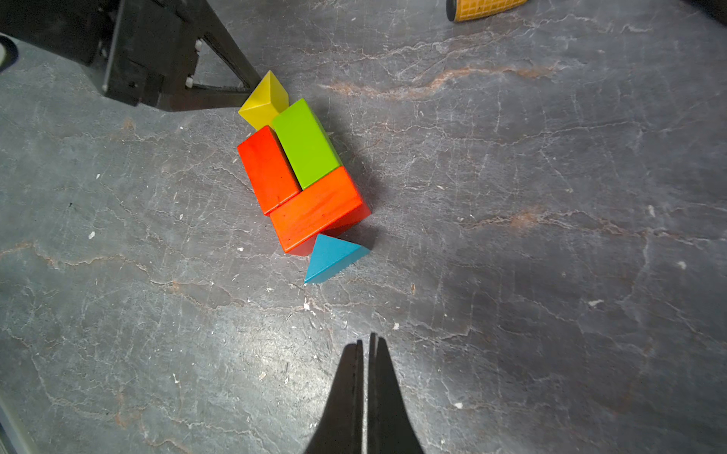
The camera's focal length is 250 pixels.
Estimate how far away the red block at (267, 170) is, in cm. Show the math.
True size ≈ 3.1 cm
Endpoints: (249, 179), (287, 161)
Size in pixels = √((287 − 249)² + (179 − 161)²) = 42 px
Depth = focal length × true size / size in pixels = 250 × 3.1 / 42 = 18.5 cm
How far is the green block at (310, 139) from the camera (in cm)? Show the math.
True size ≈ 3.1 cm
Endpoints: (285, 153), (325, 132)
Size in pixels = √((325 − 285)² + (153 − 132)²) = 45 px
Depth = focal length × true size / size in pixels = 250 × 3.1 / 45 = 17.2 cm
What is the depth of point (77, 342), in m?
0.227
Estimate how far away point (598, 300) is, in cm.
14.5
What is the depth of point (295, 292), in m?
0.189
